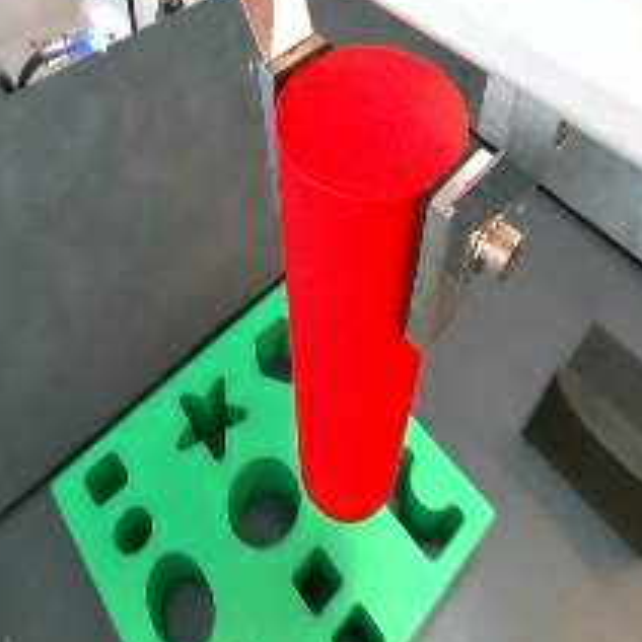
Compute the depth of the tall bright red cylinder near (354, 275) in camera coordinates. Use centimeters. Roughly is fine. Estimated at 13 centimeters.
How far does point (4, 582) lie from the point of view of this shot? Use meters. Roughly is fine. It's about 0.36 meters away.
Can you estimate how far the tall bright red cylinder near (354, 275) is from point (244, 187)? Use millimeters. Around 387 millimeters.
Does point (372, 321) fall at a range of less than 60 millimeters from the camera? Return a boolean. False
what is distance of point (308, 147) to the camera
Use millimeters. Its depth is about 123 millimeters.
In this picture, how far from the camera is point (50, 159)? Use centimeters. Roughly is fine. Point (50, 159) sits about 38 centimeters away.
